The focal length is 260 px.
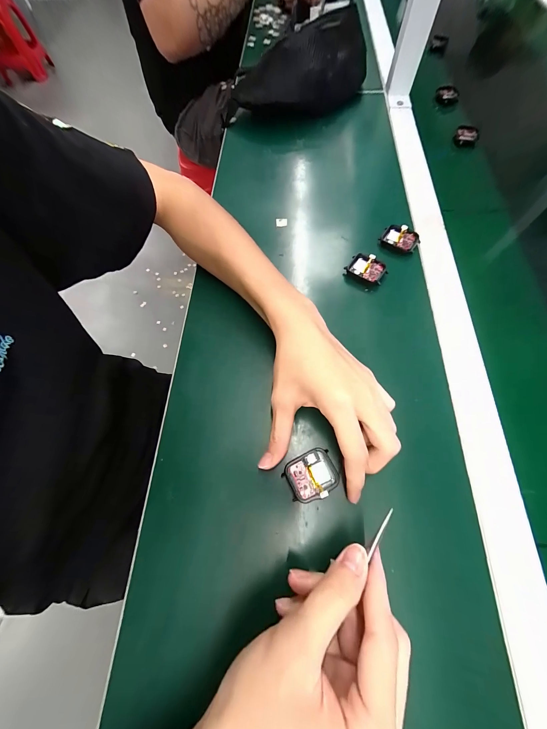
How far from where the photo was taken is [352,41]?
47.2 centimetres

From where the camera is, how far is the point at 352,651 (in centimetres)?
16.8

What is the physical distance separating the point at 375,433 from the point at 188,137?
106.5 centimetres

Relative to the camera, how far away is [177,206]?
30.4cm

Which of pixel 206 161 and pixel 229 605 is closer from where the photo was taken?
pixel 229 605

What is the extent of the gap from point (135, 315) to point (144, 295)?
11.5cm

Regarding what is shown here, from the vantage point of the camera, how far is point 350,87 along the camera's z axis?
48.5cm

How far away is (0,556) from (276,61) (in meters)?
0.802

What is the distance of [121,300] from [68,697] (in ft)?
4.814

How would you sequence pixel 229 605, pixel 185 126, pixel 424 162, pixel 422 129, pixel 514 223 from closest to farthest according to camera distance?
pixel 229 605, pixel 422 129, pixel 424 162, pixel 514 223, pixel 185 126

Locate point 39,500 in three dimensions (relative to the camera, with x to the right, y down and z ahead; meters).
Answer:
(-0.294, 0.170, 0.325)

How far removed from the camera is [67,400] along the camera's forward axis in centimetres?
34.9

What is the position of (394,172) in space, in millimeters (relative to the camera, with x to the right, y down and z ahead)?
(271, -429, 580)

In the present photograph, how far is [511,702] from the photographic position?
0.248m

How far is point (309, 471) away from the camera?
0.241m

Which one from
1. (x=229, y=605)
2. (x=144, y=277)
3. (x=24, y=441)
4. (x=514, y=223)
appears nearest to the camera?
(x=229, y=605)

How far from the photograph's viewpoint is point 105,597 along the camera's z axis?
0.369m

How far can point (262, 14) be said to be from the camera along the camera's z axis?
727 mm

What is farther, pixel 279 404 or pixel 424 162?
pixel 424 162

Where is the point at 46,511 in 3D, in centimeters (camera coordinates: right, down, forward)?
(-28.6, 18.5, 32.7)

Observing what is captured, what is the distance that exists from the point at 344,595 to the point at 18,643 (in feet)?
4.916

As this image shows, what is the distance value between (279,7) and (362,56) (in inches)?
16.77
